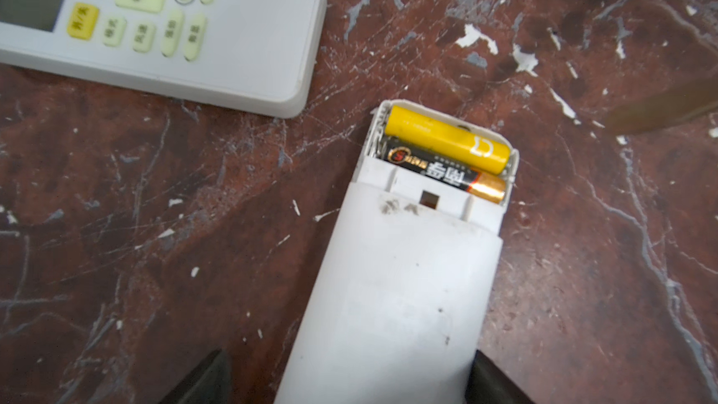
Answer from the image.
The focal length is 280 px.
Operator: Right or left — which way should the gripper go to back away from the yellow battery seen at <485, 154>?
Robot: left
Operator: Is the black-and-gold battery seen at <482, 184> right or left of the gripper's fingertips from this viewpoint?
Robot: right
